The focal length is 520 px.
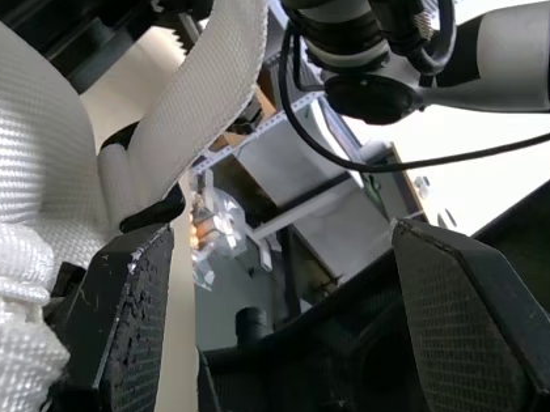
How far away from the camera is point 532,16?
1.056 feet

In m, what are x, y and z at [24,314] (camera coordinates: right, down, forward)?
(-0.031, 0.013, 0.061)

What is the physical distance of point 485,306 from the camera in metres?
0.069

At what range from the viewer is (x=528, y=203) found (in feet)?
0.823

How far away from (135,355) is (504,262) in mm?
55

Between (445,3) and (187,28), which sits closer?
(187,28)

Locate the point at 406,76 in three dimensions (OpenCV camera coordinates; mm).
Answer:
(85, -84, 339)

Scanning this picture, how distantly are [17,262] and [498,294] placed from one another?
0.063 metres

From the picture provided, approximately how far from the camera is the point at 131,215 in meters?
0.134

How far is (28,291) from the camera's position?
62 millimetres

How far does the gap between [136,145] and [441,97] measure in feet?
0.874

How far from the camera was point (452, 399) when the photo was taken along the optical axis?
0.078 metres

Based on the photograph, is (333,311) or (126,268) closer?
(126,268)

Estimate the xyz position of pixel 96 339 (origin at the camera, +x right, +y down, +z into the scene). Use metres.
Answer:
(-0.022, 0.016, 0.061)

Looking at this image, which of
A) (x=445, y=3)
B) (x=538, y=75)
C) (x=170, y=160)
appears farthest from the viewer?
(x=538, y=75)

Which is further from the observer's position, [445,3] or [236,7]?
[445,3]

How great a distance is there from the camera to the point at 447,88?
1.144 ft

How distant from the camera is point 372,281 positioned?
0.547 meters

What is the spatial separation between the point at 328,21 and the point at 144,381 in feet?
0.818

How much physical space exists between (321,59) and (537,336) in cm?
27.9

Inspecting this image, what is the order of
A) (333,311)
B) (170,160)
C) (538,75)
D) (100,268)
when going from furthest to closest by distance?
(333,311)
(538,75)
(170,160)
(100,268)

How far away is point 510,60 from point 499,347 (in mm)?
303

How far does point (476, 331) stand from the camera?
7.1cm
